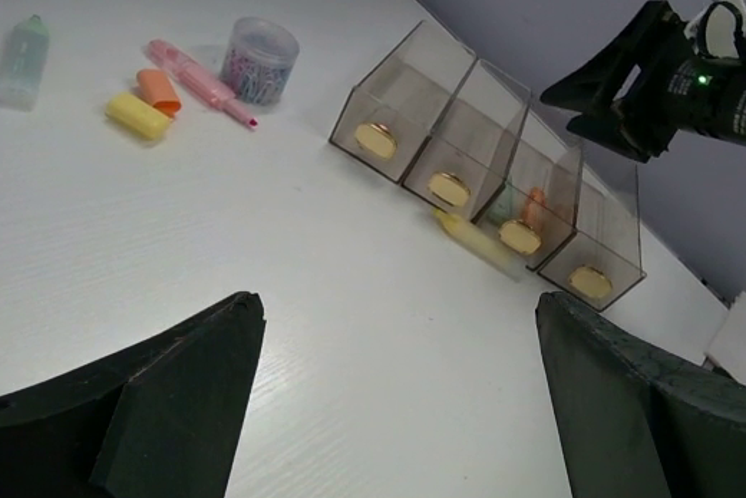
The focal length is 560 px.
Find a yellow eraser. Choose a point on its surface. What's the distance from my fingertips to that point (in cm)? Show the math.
Where the fingertips would meet: at (397, 302), depth ≈ 14.9 cm
Yellow eraser: at (131, 111), depth ≈ 41.0 cm
Forward = object depth - fingertip depth = 41.0 - 14.9 = 26.1 cm
Right of the fingertips ≈ -20.6 cm
Down from the fingertips ≈ -11.1 cm
Straight-line distance = √(forward² + right² + down²) = √(26.1² + (-20.6)² + (-11.1)²) = 35.1 cm
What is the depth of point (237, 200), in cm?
42.5
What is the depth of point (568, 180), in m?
0.616
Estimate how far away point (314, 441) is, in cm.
33.3
